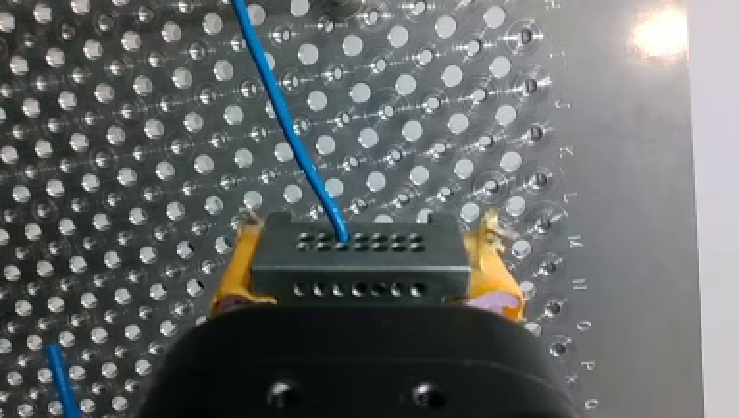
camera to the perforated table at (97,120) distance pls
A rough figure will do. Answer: About 28 cm.
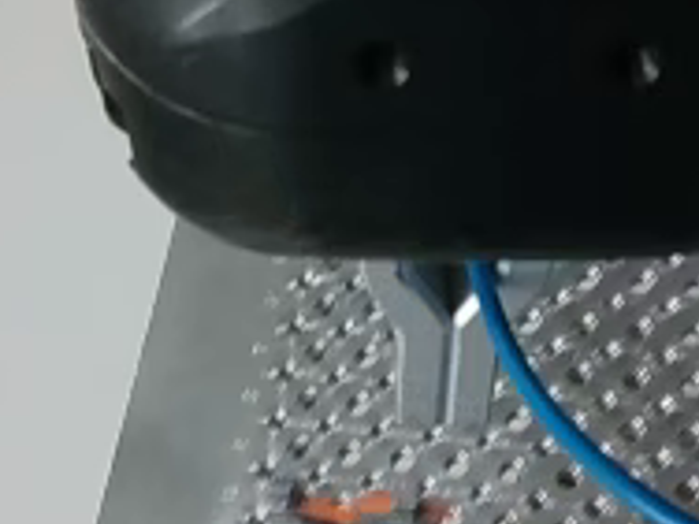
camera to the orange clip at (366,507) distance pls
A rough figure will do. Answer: About 41 cm.
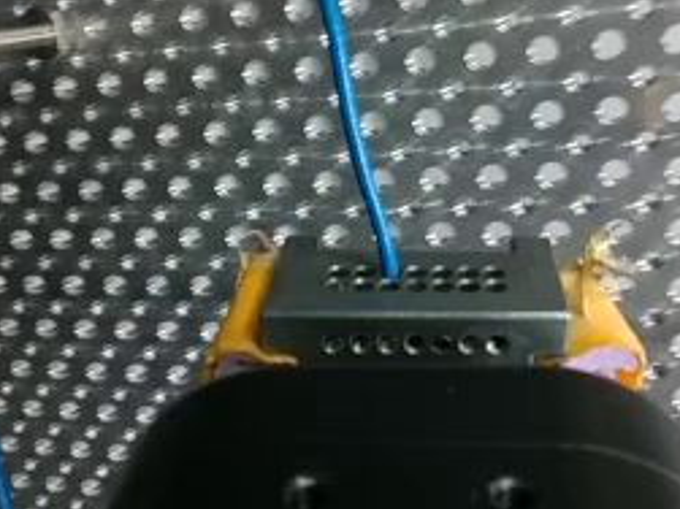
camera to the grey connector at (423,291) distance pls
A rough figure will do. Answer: About 12 cm.
